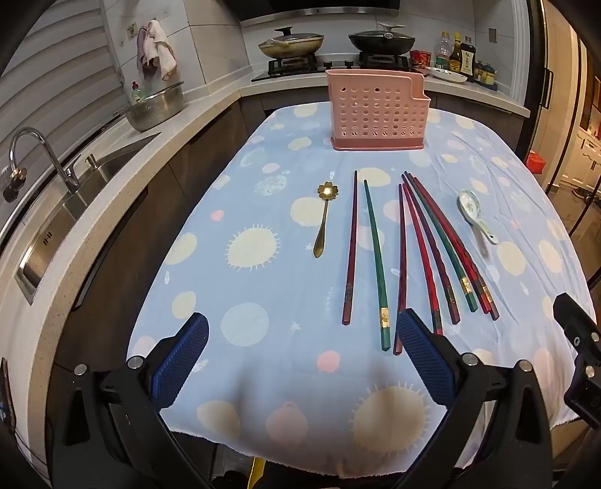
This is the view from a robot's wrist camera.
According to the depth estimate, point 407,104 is 31.5 centimetres from the camera.
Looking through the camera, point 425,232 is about 25.1 centimetres away.
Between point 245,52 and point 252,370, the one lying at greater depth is point 245,52.
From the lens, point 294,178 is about 34.7 centimetres away.
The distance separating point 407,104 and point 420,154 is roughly 9.7 centimetres.
